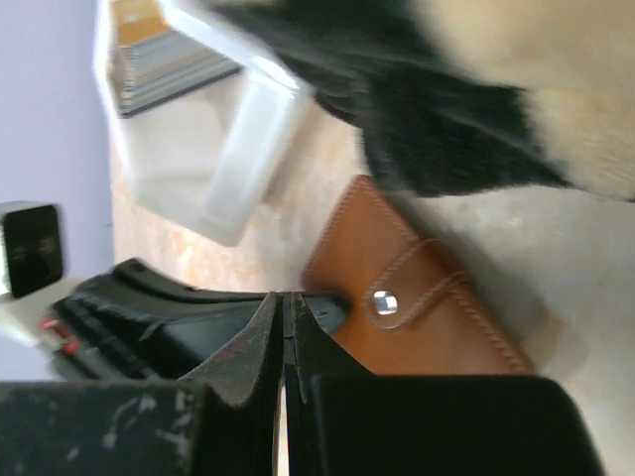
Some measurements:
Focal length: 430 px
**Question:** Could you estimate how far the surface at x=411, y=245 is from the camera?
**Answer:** Roughly 0.166 m.

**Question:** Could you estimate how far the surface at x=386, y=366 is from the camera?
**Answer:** Roughly 0.184 m.

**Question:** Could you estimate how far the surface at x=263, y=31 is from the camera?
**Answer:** Roughly 0.080 m.

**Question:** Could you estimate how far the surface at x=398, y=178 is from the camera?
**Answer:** Roughly 0.118 m.

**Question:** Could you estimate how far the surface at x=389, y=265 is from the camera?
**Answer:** Roughly 0.174 m.

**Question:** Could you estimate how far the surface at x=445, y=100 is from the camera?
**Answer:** Roughly 0.091 m.

